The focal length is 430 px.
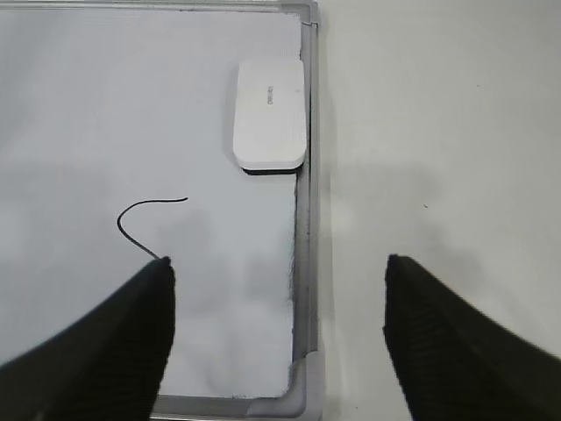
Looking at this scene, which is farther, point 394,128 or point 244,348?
point 394,128

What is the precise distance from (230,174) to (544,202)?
260 mm

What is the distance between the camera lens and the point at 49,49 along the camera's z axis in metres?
0.465

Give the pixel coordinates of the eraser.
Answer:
(270, 115)

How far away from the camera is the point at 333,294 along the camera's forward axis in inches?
12.21

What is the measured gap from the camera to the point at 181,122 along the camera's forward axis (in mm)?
403

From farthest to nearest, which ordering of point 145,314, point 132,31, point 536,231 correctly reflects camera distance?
point 132,31
point 536,231
point 145,314

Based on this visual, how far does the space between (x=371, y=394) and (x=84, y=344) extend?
23.7 cm

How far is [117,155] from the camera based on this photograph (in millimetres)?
379

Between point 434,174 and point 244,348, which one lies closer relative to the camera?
point 244,348

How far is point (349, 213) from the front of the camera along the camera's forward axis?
1.149 ft

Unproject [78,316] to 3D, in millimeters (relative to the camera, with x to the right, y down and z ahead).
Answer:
(-140, 83, 297)

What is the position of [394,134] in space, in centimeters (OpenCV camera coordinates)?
(10.4, -5.6, 40.0)

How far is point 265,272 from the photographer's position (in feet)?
1.030

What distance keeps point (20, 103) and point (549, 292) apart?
0.482m

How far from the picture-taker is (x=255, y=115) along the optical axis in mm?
366

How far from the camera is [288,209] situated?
1.134 feet

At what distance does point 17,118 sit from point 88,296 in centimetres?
20.7
